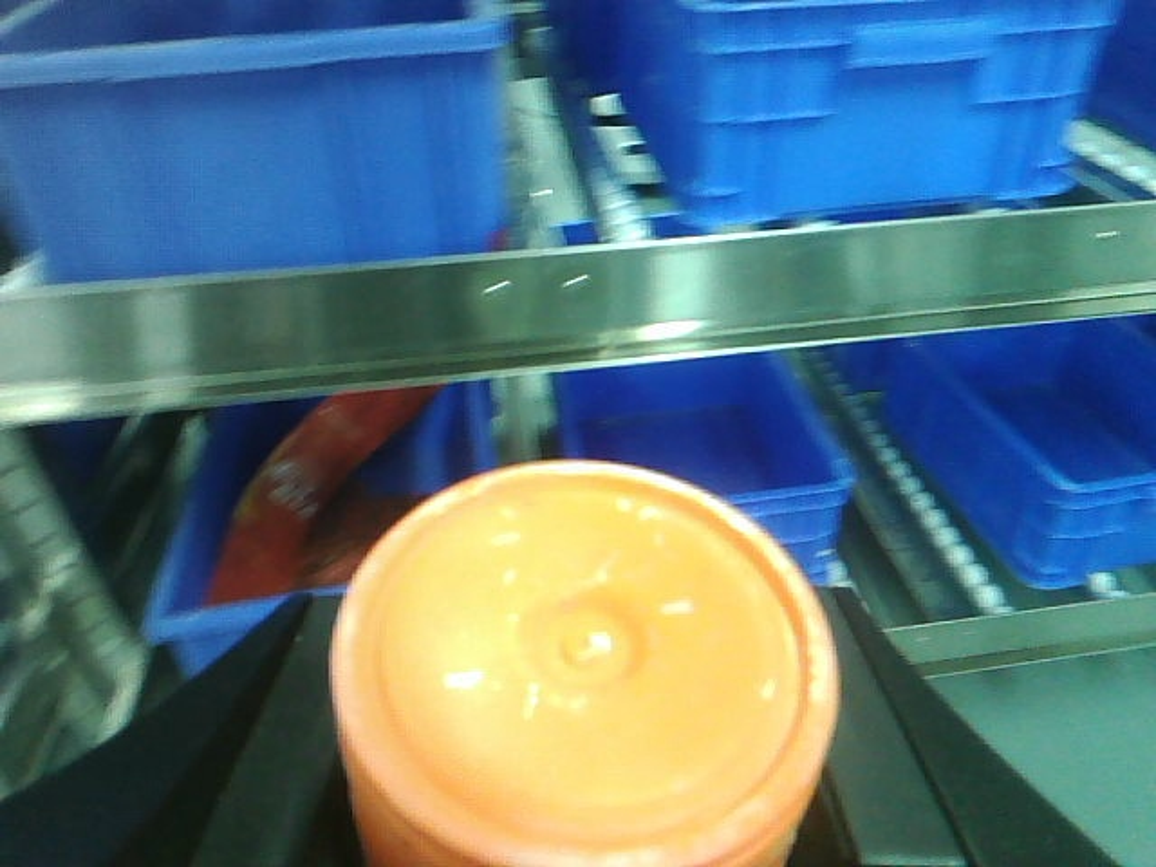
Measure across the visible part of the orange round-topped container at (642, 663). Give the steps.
Actual size ~ 4.8 cm
Edge pixels: (331, 663), (837, 663)
Size in pixels = 837 - 331 = 506 px
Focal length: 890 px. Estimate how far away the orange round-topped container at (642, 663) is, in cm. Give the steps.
Depth = focal length * actual size / size in pixels = 890 * 4.8 / 506 = 8.4 cm
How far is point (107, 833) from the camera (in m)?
0.065
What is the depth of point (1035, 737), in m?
1.140
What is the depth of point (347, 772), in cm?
8.3
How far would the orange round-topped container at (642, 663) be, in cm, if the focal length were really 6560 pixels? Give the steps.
Depth = focal length * actual size / size in pixels = 6560 * 4.8 / 506 = 62.2 cm
